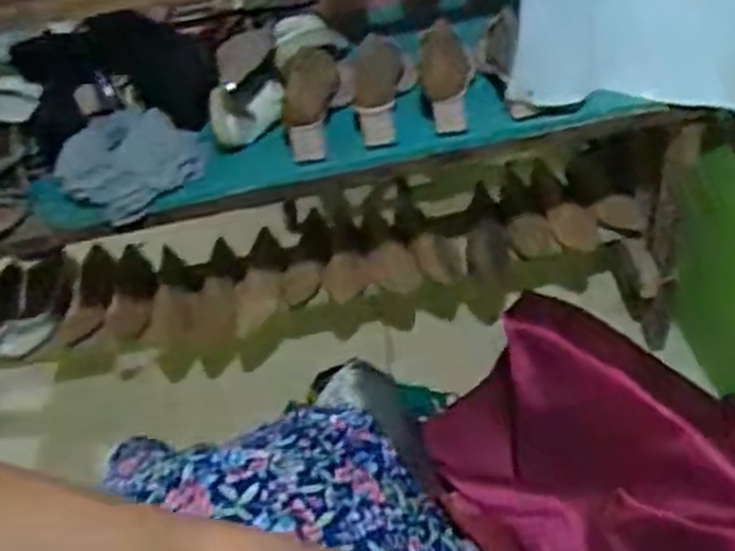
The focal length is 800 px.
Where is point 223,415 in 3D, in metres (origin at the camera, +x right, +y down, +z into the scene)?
(-0.319, 0.311, 1.800)

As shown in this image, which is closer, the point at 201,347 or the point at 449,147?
the point at 449,147

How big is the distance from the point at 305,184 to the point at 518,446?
0.529 metres

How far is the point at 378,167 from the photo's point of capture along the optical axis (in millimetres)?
1149

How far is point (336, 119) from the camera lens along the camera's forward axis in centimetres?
112.5

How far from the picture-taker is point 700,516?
1.059 metres

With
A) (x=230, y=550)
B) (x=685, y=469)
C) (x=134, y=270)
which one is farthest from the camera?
(x=134, y=270)

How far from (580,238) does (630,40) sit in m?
0.468

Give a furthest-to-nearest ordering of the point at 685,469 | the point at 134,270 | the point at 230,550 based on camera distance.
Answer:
the point at 134,270
the point at 685,469
the point at 230,550

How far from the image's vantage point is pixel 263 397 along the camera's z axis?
177.8 centimetres

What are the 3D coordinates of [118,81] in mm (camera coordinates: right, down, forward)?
(-382, -298, 1248)

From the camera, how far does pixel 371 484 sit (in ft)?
2.734

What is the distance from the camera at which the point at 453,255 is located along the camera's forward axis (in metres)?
1.536

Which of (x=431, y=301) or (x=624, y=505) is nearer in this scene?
(x=624, y=505)

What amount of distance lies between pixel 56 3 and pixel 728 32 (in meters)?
1.300

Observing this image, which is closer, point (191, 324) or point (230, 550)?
point (230, 550)

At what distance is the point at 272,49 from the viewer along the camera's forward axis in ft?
3.886

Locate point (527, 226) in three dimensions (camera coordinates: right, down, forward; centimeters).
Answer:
(30.3, -9.4, 151.4)

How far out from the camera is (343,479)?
83.2 cm

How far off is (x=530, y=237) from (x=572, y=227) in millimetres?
81

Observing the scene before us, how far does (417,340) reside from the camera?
173.6 cm

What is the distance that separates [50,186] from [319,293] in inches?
21.34

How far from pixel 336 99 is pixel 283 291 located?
0.470 metres
